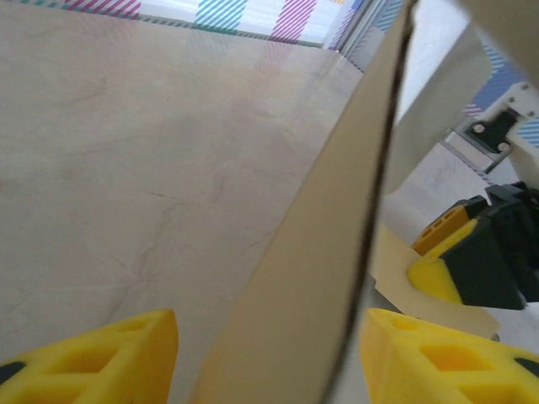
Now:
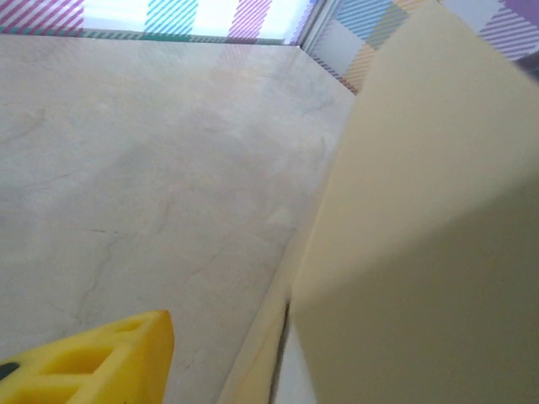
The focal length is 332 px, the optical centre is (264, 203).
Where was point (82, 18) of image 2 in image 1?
[139, 4]
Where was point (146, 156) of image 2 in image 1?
[200, 132]
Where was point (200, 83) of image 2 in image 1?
[247, 73]
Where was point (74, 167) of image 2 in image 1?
[134, 133]
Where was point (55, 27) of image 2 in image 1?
[114, 9]
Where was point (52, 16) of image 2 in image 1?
[112, 0]
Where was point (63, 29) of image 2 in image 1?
[122, 13]
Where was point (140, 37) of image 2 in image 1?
[190, 27]
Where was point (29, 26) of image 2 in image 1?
[92, 6]
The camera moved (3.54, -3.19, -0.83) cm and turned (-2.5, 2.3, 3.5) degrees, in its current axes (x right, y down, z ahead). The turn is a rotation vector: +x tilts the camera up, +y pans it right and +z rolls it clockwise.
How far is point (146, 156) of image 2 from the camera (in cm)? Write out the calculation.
In image 1: (200, 132)
Lens distortion: small
Corrected for the turn = (200, 132) rotated by (2.5, -2.3, -3.5) degrees = (181, 121)
Shift in x = 181 - 146 = 35 px
Pixels from centre = 181 - 264 = -83 px
Depth = (focal length · move right - pixels from centre · move ahead) / shift = (332 · 3.54 - (-83) · (-0.83)) / 35 = (1175.28 - 68.89) / 35 = 1106.39 / 35 = 31.6 cm
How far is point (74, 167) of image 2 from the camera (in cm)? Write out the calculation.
In image 1: (134, 133)
Lens distortion: small
Corrected for the turn = (134, 133) rotated by (2.5, -2.3, -3.5) degrees = (112, 125)
Shift in y = 125 - 167 = -42 px
Pixels from centre = 125 - 203 = -78 px
Depth = (focal length · move down - pixels from centre · move ahead) / shift = (332 · (-3.19) - (-78) · (-0.83)) / (-42) = (-1059.08 - 64.74) / (-42) = -1123.82 / (-42) = 26.8 cm
